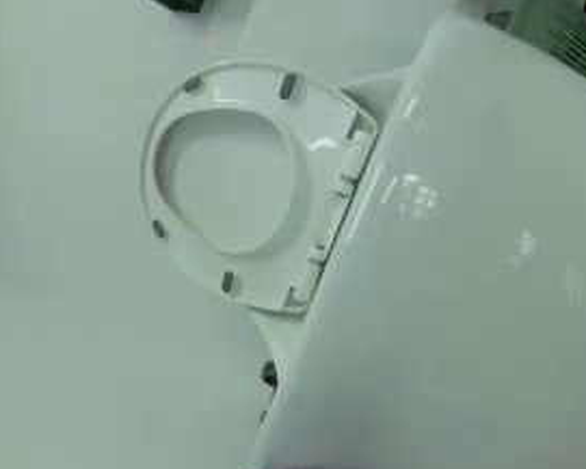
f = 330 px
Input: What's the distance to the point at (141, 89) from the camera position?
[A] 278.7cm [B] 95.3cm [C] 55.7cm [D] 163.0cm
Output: B
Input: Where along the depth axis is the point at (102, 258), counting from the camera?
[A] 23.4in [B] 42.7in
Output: B
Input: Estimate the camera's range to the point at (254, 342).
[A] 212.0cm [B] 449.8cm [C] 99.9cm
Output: C
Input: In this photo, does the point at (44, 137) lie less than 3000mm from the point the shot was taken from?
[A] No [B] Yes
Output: B
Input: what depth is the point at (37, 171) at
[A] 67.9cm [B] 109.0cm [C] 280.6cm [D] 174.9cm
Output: B
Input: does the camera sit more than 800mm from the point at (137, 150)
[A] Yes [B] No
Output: A
